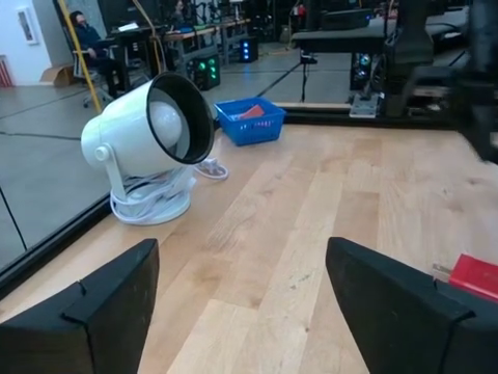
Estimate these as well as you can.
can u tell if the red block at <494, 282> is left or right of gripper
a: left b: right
b
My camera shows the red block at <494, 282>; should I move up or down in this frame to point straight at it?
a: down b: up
a
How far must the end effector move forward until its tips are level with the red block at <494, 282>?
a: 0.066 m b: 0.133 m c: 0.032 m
b
